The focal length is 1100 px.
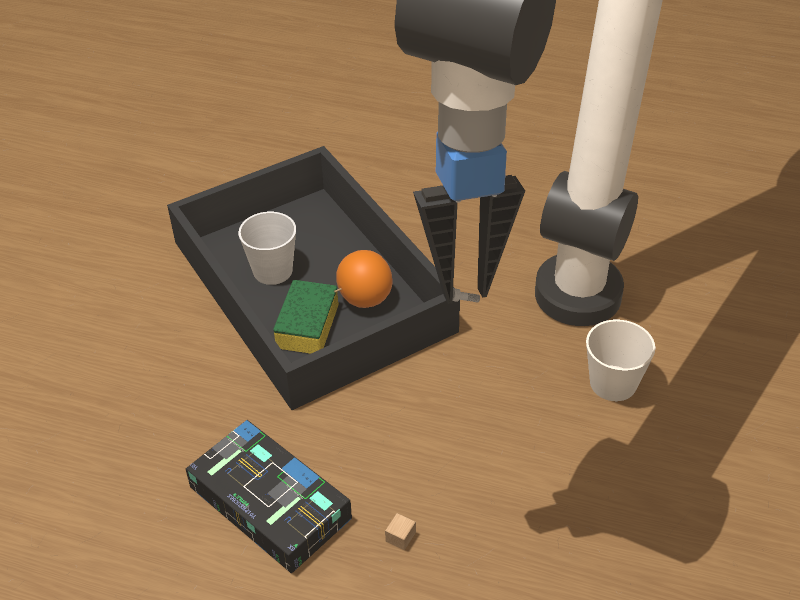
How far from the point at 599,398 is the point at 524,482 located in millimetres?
169

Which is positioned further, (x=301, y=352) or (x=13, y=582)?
(x=301, y=352)

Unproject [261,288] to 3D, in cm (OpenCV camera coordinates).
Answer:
(-19.9, -1.7, 158.7)

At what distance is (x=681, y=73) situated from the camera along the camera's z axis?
1.951 metres

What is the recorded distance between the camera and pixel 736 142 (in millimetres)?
1811

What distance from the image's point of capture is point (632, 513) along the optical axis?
1.315 meters

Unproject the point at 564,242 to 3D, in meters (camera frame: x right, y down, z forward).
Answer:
(0.217, -0.076, 1.455)

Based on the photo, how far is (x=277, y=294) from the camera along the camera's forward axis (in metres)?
1.578

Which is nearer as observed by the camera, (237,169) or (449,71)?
(449,71)

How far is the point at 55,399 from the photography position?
1452 mm

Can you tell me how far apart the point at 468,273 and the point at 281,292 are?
0.892 feet

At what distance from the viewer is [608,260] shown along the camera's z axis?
149.7 centimetres

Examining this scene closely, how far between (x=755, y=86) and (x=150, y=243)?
41.95 inches

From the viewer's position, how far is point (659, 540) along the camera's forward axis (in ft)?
4.228

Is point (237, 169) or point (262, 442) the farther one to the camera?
point (237, 169)

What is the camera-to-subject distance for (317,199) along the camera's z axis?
1.723 meters

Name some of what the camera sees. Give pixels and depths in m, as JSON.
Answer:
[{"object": "cup", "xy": [618, 352], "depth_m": 1.459}, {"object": "block", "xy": [400, 531], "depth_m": 1.275}]

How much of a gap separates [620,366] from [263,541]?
52.8 centimetres
